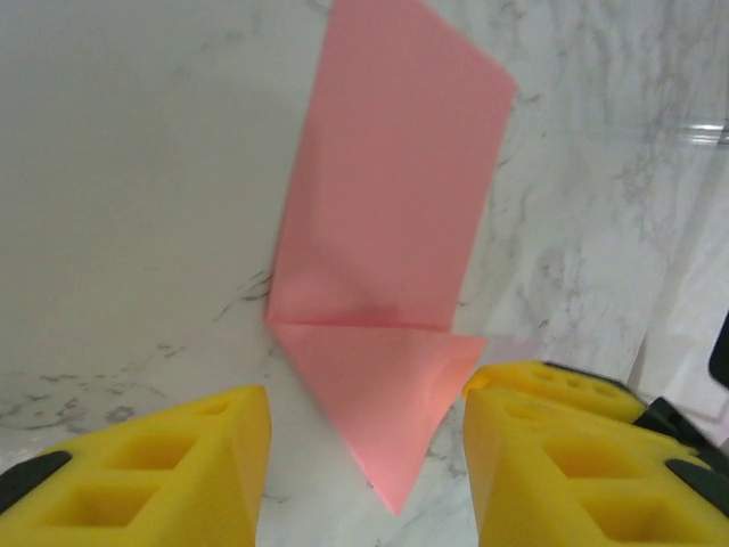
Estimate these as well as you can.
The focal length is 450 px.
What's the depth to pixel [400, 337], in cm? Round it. 17 cm
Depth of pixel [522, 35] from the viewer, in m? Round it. 0.18 m
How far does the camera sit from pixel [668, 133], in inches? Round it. 16 in
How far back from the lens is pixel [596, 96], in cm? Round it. 25 cm
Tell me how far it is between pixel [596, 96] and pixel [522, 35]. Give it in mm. 102 mm
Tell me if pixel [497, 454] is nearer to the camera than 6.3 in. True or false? true
